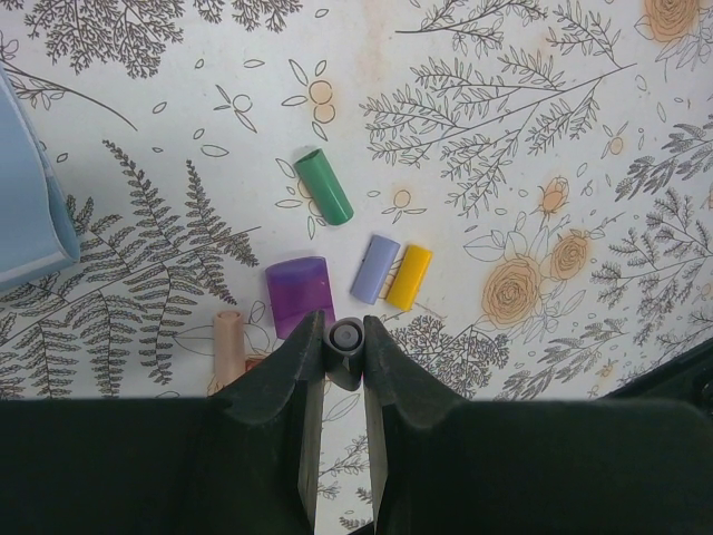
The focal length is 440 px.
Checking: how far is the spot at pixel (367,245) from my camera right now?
The depth of the spot at pixel (367,245) is 20.0 cm.
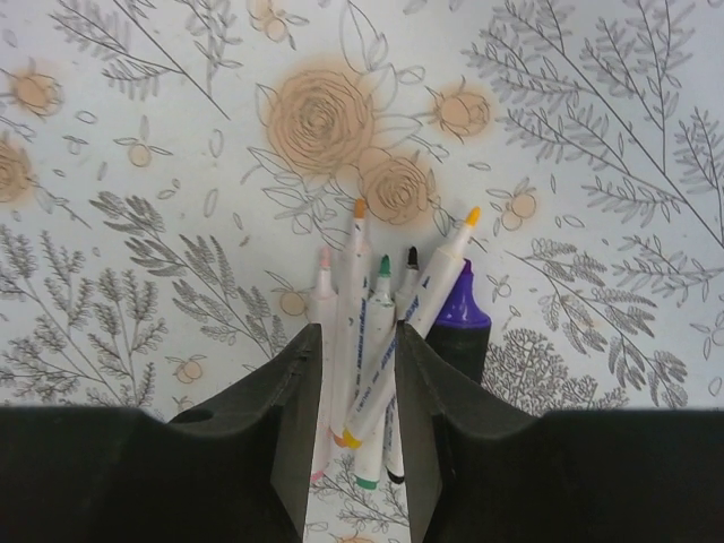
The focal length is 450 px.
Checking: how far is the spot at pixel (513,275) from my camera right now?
The depth of the spot at pixel (513,275) is 18.9 cm.
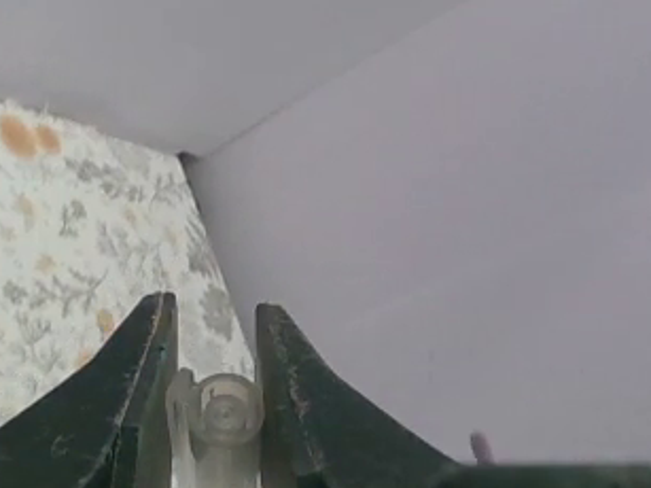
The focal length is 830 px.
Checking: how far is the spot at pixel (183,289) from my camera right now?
The depth of the spot at pixel (183,289) is 75.9 cm.
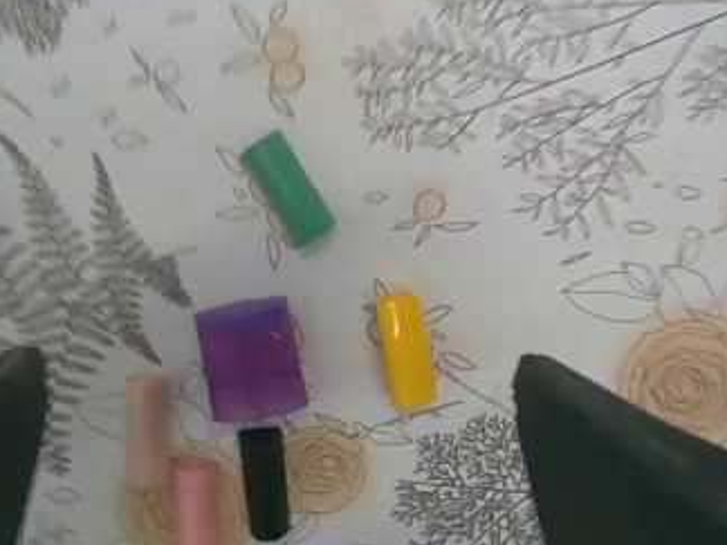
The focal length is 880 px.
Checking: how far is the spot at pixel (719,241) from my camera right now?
The depth of the spot at pixel (719,241) is 24.6 cm.
